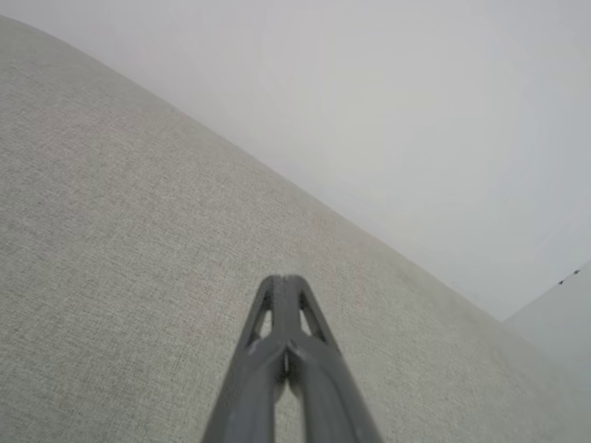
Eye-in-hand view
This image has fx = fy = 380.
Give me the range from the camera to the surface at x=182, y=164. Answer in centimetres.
Depth: 35.3 cm.
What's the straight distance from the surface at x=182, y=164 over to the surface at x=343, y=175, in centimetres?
About 37.5 cm, straight-line.
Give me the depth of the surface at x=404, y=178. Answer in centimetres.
Roughly 68.0 cm from the viewpoint.
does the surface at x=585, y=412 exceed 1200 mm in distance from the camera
no
